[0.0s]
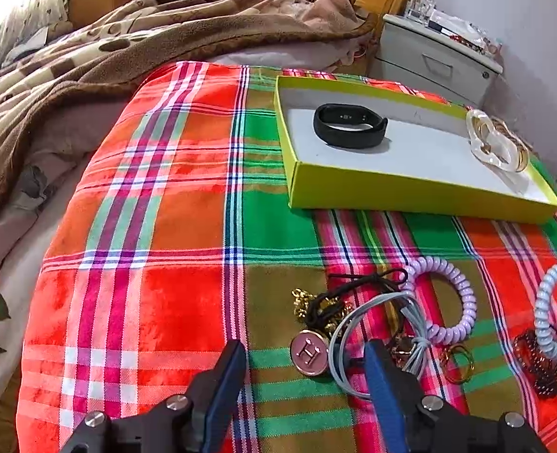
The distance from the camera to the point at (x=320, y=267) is 15.2 cm.
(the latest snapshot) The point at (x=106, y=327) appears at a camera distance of 11.7 cm.
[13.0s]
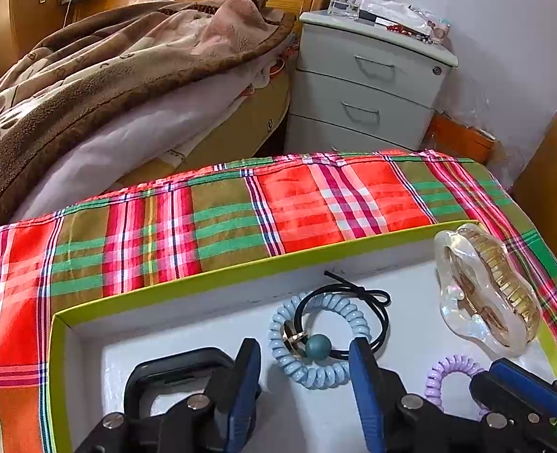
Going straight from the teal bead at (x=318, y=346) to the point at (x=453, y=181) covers 23.5 cm.
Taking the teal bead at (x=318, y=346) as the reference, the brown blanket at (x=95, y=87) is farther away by 21.3 cm.
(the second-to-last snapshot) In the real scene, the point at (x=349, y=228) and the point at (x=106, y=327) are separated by 14.7 cm, point to point.
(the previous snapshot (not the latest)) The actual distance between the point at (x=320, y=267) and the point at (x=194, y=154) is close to 12.9 cm.
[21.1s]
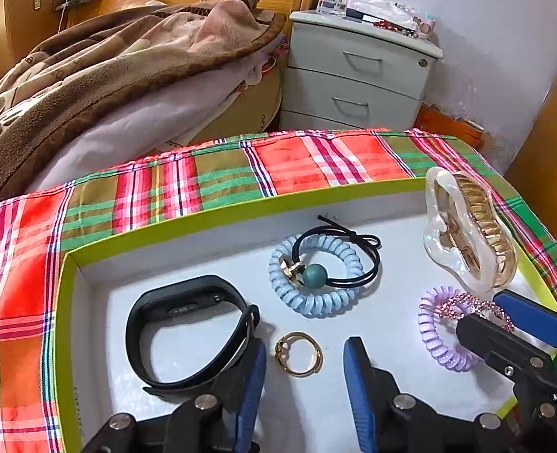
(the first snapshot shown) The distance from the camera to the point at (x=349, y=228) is 17.5 cm.
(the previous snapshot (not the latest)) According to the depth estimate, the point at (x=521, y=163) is 97.7 cm from the camera.
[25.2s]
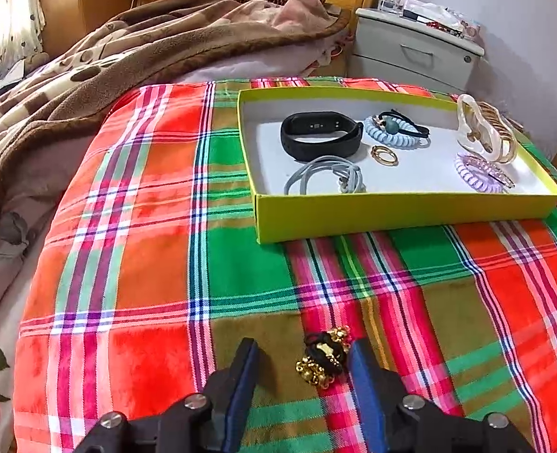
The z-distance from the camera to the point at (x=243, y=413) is 7.7 cm.
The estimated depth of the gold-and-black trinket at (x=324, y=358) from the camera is 10.9 cm.
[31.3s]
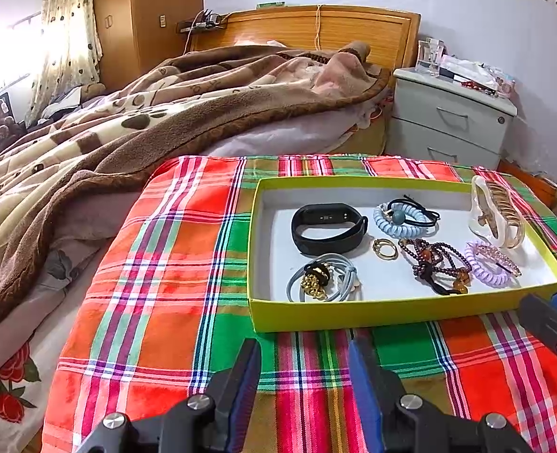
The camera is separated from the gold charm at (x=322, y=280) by 20.4 cm.
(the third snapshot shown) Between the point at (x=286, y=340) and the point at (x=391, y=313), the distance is 6.2 cm.
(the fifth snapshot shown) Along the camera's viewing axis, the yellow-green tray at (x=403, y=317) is 17.4 cm out.
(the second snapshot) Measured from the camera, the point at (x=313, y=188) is 22.1 cm away.
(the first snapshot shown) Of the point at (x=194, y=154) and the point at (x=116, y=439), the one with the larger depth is the point at (x=194, y=154).
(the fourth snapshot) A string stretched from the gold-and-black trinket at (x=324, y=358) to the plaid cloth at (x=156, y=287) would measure 9.1 cm.
